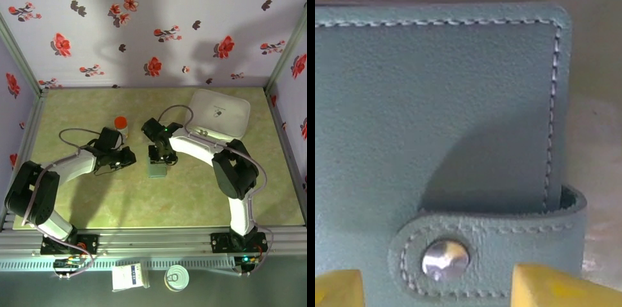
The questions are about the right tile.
Teleop here, how wide is the snap @ (444, 258) so I can set the jaws? (in inches) Just the number.
Answer:
0.4
From this vantage point, how far off is the wallet @ (386, 133)? (in inches) Just the number.
Answer:
4.0
How far does the wallet @ (386, 133) sit from the snap @ (444, 258)? (in inches) Just the number.
Answer:
1.2
